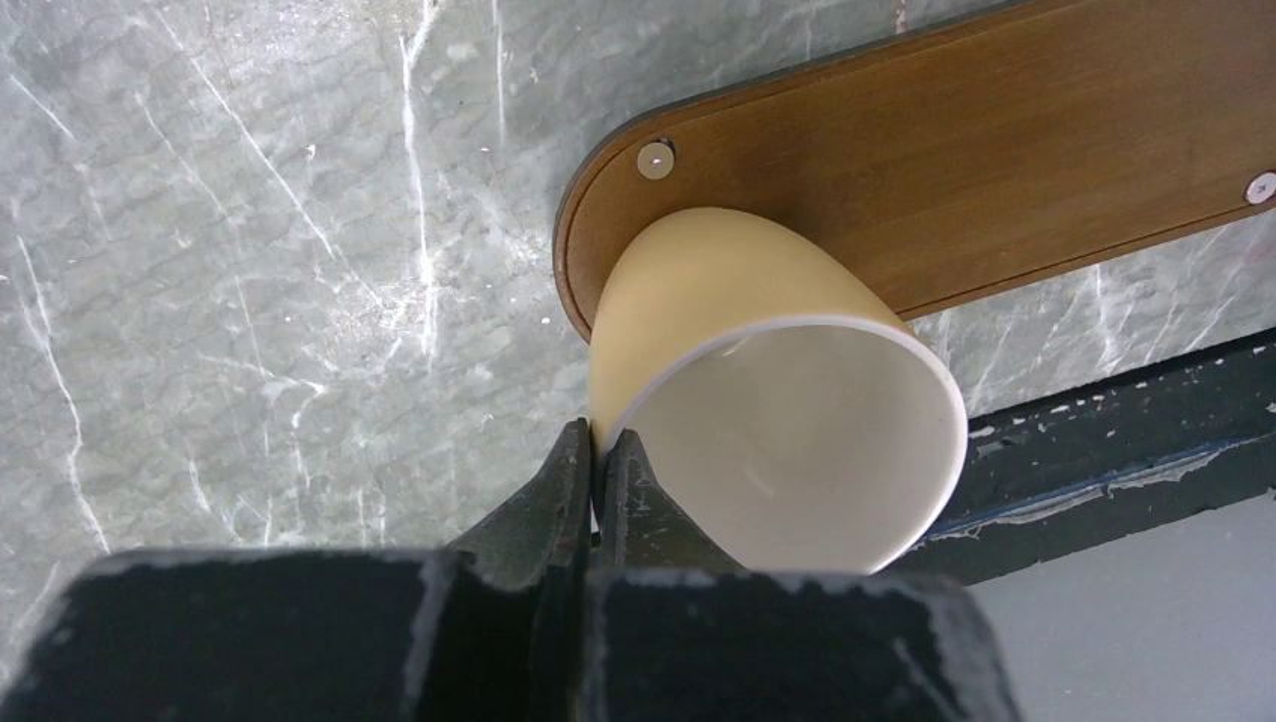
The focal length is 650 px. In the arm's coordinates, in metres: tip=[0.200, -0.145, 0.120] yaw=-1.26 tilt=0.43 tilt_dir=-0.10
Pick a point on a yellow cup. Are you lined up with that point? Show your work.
Yellow cup: pixel (781, 391)
Where the gripper would land: (574, 299)
Offset right in the picture ≈ 0.057 m
Offset up in the picture ≈ -0.013 m
Picture right, in the arm's axes = (cos(yaw), sin(yaw)) = (cos(-1.26), sin(-1.26)) = (0.306, -0.952)
Picture up, in the arm's axes = (-sin(yaw), cos(yaw)) = (0.952, 0.306)
Move = offset right * picture right + offset up * picture up = 0.057 * (0.306, -0.952) + (-0.013) * (0.952, 0.306) = (0.005, -0.058) m
Goal = tip + move = (0.200, -0.145) + (0.005, -0.058) = (0.205, -0.203) m
Distance to move = sqrt(0.005^2 + (-0.058)^2) = 0.058 m
Lined up (within 0.02 m)? 0.058 >= 0.02, so no
